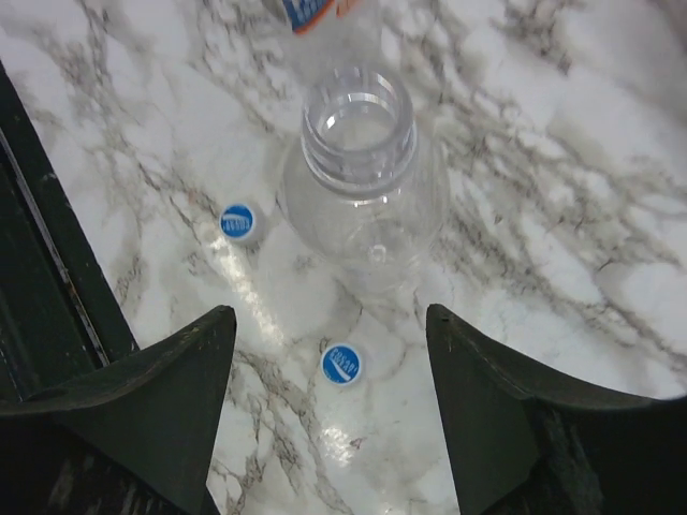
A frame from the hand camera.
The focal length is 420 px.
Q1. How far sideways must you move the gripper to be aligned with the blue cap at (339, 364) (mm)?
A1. Approximately 2 millimeters right.

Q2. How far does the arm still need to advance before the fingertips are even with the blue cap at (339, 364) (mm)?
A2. 47 millimeters ahead.

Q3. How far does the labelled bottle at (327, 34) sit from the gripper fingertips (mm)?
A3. Distance is 184 millimeters.

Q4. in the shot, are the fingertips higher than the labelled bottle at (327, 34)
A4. No.

